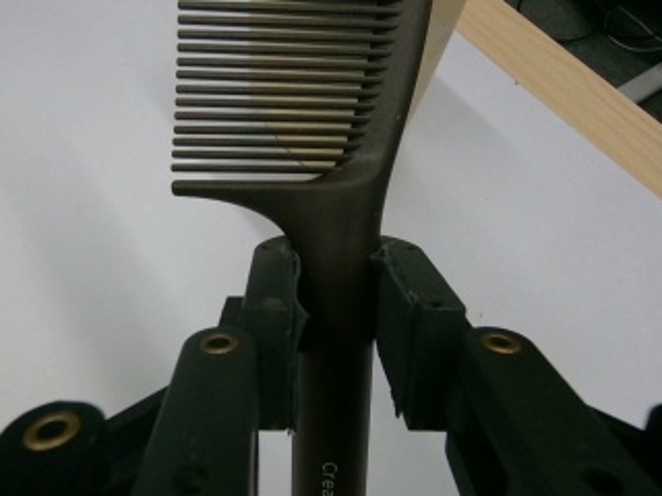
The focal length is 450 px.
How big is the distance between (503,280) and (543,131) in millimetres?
122

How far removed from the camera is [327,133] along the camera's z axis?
0.091 m

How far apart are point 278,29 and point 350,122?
0.077 ft

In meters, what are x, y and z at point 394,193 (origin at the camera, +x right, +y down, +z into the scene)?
(0.037, -0.033, 0.270)

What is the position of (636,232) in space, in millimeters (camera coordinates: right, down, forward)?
(184, -9, 285)

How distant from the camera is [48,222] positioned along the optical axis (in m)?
0.227

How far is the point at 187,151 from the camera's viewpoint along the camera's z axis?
0.297 feet

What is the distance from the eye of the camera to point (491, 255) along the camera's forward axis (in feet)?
0.858

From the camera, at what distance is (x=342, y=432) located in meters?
0.098

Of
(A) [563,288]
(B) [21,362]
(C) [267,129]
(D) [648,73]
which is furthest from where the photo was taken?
(D) [648,73]

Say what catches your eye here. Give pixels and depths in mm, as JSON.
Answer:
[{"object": "comb", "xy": [315, 102], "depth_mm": 91}]

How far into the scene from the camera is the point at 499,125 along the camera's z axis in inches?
12.22

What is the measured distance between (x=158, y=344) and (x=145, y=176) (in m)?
0.098

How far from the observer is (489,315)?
0.801 ft

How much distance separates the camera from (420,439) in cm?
21.0

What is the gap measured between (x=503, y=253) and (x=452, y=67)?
0.493 feet

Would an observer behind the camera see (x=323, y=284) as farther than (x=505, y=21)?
No

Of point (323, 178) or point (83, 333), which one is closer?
point (323, 178)
